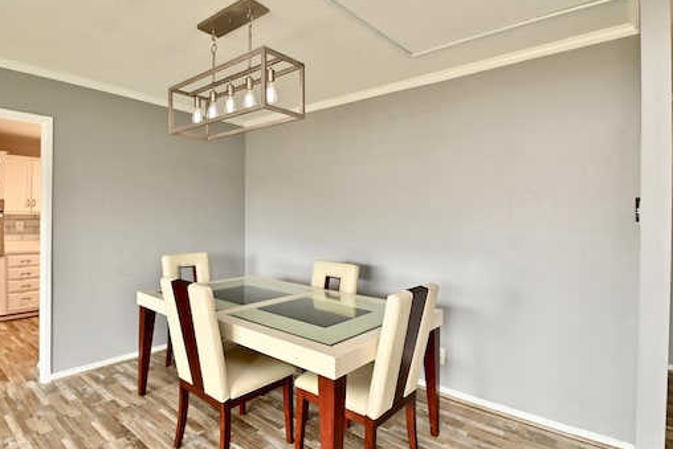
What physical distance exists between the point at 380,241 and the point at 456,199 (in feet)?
2.40

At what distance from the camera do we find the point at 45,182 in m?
2.88

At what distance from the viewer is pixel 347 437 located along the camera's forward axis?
244cm

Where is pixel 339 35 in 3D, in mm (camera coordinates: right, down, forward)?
(16, -1195, 2390)

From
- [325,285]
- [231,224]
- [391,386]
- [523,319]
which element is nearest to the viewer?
[391,386]

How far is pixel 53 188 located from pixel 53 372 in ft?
4.85

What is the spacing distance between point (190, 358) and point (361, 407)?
95cm

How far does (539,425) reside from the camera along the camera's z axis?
2.68m

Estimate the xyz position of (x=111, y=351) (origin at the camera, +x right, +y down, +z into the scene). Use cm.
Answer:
(-202, 114, 338)

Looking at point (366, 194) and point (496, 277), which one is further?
point (366, 194)

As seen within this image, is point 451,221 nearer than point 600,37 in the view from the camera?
No

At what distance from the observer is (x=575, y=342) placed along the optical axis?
2.58 m

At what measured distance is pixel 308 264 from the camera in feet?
12.9

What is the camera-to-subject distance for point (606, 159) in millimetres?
2449

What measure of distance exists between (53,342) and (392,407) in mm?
2740

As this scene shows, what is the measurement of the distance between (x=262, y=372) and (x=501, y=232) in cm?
185

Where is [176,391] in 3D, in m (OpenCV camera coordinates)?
(-1.24, 1.28, 2.96)

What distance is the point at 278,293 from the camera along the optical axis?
295 cm

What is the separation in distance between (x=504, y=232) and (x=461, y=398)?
126 cm

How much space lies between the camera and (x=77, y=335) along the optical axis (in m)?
3.14

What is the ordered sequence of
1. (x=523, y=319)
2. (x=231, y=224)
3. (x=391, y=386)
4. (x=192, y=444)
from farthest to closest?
(x=231, y=224) → (x=523, y=319) → (x=192, y=444) → (x=391, y=386)

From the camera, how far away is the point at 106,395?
9.24 ft

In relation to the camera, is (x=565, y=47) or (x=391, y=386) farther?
(x=565, y=47)
